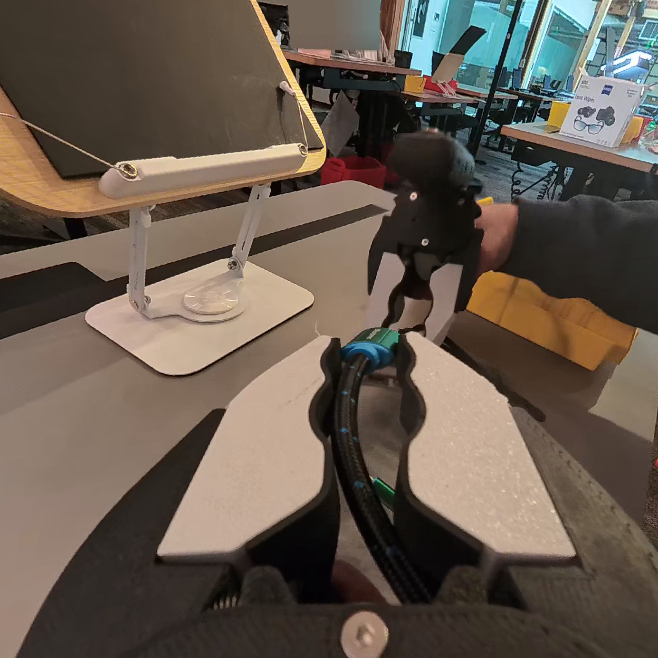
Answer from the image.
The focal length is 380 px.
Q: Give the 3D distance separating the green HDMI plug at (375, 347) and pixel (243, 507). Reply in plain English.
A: Straight line: 7.6 centimetres.
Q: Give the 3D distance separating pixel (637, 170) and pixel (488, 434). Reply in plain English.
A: Straight line: 195.4 centimetres.
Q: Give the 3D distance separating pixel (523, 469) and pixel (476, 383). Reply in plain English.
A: Straight line: 3.0 centimetres.
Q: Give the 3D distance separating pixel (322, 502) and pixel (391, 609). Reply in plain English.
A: Straight line: 2.4 centimetres.
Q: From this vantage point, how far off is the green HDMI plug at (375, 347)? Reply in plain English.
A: The depth is 13.2 centimetres.
